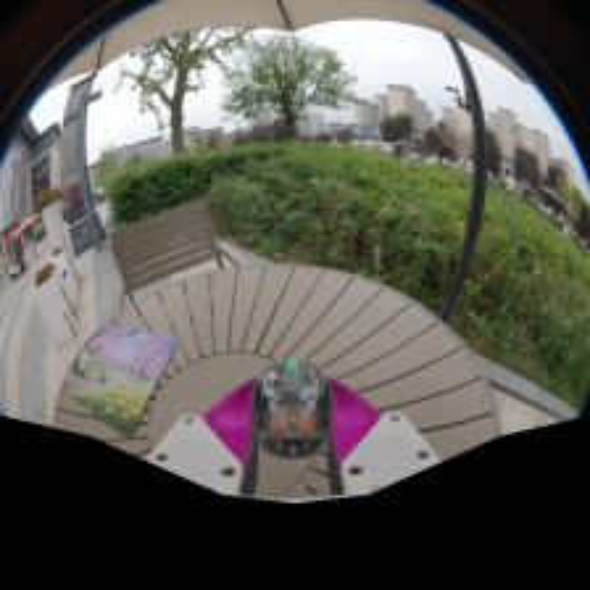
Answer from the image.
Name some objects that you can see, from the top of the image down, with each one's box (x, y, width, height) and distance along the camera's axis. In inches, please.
1. brown slatted bench: [111, 200, 129, 116], 36.3 in
2. brown slatted bench: [55, 263, 443, 235], 15.0 in

